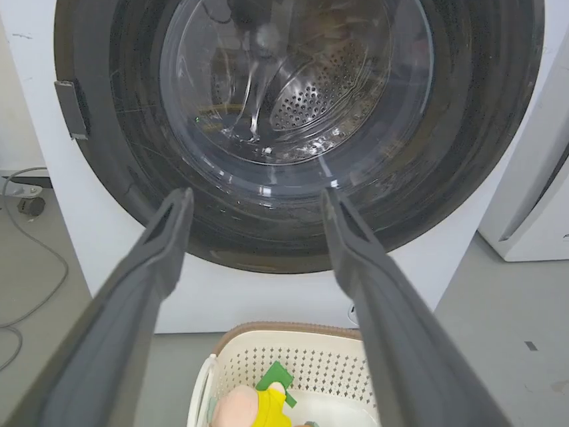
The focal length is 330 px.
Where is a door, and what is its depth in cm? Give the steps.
Pixel: (473, 114)
Edges: (62, 110), (525, 110)
Apparent size = 525 − 62 = 463 px
Physical size ≈ 48.8 cm
Distance = focal length × physical size ÷ apparent size = 330 × 48.8 ÷ 463 = 34.8 cm
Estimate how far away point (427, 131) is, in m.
0.377
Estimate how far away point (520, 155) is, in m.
0.737
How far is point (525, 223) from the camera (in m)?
0.737
